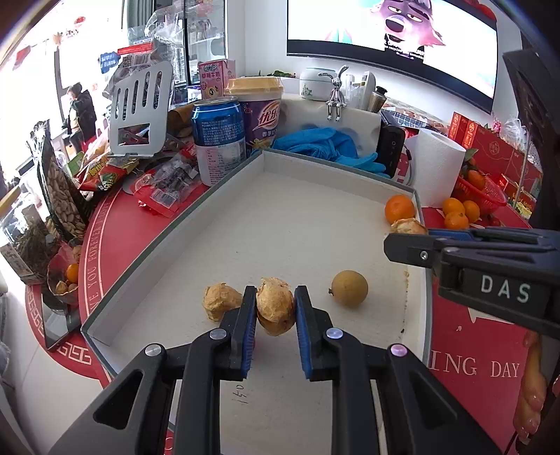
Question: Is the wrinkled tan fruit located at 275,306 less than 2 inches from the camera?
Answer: Nope.

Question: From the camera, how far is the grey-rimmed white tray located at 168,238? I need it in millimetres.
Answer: 167 millimetres.

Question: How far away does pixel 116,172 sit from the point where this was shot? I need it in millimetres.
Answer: 273 millimetres.

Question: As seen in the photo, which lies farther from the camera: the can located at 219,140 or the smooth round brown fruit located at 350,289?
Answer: The can.

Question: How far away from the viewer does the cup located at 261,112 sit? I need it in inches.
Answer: 9.5 inches.

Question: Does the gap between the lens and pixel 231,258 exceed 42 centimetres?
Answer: Nope.

